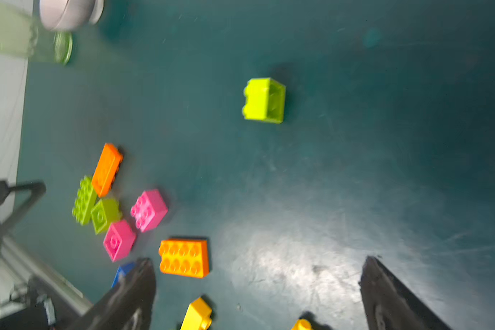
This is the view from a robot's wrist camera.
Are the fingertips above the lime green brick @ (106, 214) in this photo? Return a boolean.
False.

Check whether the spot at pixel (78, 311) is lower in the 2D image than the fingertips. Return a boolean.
True.

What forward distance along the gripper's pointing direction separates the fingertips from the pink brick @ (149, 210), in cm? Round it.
Approximately 15 cm.

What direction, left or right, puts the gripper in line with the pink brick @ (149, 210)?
Easy: left.

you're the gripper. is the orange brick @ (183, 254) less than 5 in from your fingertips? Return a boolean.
False

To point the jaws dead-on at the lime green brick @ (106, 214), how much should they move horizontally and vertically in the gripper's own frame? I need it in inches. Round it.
Shift 8 in left and 6 in down.

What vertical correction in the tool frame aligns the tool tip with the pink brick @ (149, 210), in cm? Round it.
In the end effector's frame, the vertical correction needed to align with the pink brick @ (149, 210) is 11 cm down.

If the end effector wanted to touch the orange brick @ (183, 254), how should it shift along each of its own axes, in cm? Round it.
It's 8 cm left, 14 cm down and 12 cm forward.

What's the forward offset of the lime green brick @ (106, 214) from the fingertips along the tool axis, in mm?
Around 186 mm to go.

